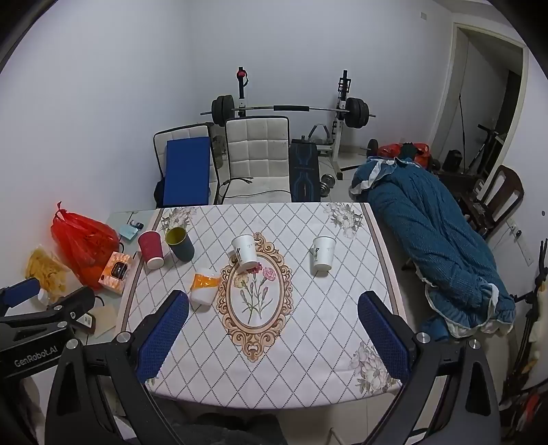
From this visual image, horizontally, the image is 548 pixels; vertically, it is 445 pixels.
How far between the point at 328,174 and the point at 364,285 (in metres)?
1.684

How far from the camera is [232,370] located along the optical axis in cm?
46.0

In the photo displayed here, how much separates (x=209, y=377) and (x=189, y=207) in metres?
0.662

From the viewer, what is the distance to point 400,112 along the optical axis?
6.497 ft

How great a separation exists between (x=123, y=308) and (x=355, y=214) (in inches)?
37.06

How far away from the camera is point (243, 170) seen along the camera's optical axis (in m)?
1.450

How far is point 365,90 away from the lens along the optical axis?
1836 millimetres

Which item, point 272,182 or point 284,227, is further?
point 272,182

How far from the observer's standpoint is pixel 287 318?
0.556m

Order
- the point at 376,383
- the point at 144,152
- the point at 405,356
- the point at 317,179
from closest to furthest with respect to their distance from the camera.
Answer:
the point at 405,356, the point at 376,383, the point at 144,152, the point at 317,179

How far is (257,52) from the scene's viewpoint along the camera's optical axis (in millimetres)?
1556

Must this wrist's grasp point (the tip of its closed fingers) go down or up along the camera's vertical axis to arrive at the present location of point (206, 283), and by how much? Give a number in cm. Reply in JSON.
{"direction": "down", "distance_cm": 11.2}

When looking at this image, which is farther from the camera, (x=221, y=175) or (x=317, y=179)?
(x=317, y=179)

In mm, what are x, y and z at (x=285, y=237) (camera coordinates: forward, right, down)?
(739, 52, 25)

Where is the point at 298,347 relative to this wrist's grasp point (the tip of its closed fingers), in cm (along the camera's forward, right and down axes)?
(37.3, 7.3, 27.9)

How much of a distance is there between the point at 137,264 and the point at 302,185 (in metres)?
1.535

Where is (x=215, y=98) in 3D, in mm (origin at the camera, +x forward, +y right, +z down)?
(1950, -620, -1479)

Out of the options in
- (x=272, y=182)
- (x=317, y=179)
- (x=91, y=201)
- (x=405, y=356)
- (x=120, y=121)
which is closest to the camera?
(x=405, y=356)

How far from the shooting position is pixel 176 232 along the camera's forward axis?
642mm

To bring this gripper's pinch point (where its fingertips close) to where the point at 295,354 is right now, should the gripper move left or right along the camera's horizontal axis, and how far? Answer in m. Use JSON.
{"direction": "right", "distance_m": 0.064}

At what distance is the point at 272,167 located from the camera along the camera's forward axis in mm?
1437

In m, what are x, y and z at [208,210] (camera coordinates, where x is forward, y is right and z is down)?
(0.831, -0.257, -0.082)

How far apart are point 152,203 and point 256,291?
3.552 feet

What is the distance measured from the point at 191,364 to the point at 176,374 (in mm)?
56

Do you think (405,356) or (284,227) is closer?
(405,356)

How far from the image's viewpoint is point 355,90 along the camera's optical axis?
6.067 feet

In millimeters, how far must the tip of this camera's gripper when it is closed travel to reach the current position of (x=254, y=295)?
502
